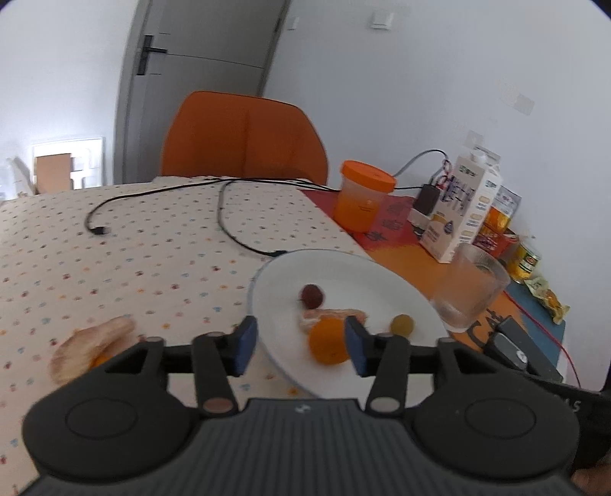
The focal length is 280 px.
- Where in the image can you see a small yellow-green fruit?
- x=401, y=324
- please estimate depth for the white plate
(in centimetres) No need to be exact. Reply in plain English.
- Roughly 33 cm.
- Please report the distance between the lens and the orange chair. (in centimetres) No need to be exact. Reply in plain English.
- Approximately 72 cm.
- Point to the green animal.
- I'd need a view that shows the green animal, and this one doesn't.
